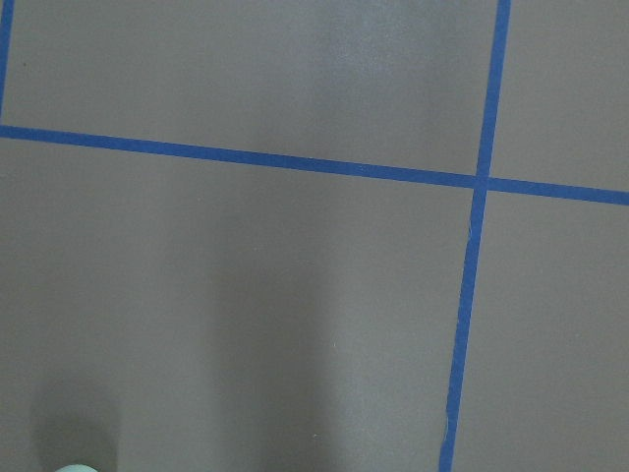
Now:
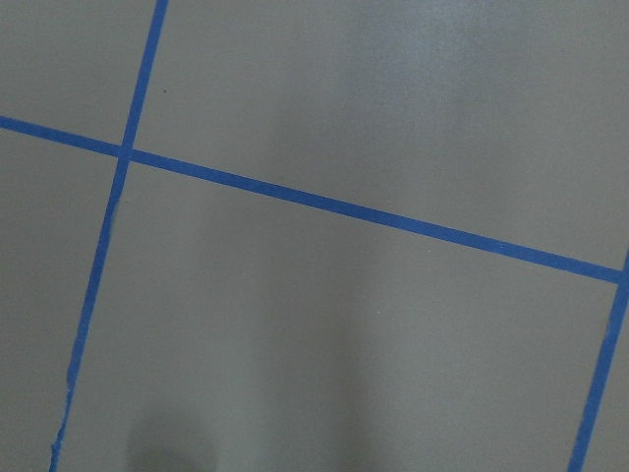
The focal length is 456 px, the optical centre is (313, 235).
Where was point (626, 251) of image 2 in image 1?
[477, 157]
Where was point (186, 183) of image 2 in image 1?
[56, 151]
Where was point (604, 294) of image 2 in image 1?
[464, 200]
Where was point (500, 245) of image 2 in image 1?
[361, 168]
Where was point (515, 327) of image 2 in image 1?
[385, 244]
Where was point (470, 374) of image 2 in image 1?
[350, 295]
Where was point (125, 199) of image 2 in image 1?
[0, 175]
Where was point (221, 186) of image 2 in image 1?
[91, 149]
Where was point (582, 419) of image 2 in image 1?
[459, 322]
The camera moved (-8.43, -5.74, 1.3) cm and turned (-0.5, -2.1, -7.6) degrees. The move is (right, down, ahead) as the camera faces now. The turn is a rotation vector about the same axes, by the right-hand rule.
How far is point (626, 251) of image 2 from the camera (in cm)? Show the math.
Same point in image 1: (477, 157)
Lens distortion: small
Without the rotation = (477, 157) rotated by (0.5, 2.1, 7.6) degrees = (506, 176)
Parallax in x = 506 - 626 = -120 px
Pixels from centre = 506 - 313 = 193 px
Depth = (focal length * move right - pixels from centre * move ahead) / parallax = (456 * (-8.43) - 193 * 1.3) / (-120) = (-3844.08 - 250.9) / (-120) = -4094.98 / (-120) = 34.1 cm
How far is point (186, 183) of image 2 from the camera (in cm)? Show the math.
Same point in image 1: (56, 151)
Lens distortion: small
Without the rotation = (56, 151) rotated by (0.5, 2.1, 7.6) degrees = (90, 117)
Parallax in x = 90 - 186 = -96 px
Pixels from centre = 90 - 313 = -223 px
Depth = (focal length * move right - pixels from centre * move ahead) / parallax = (456 * (-8.43) - (-223) * 1.3) / (-96) = (-3844.08 - (-289.9)) / (-96) = -3554.18 / (-96) = 37.0 cm
